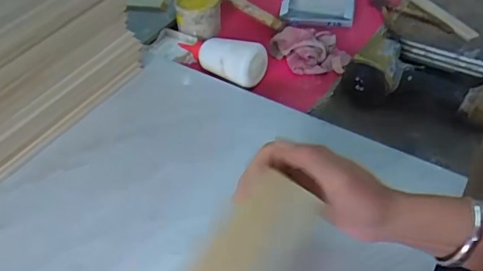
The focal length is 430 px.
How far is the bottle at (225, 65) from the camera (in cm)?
67.4
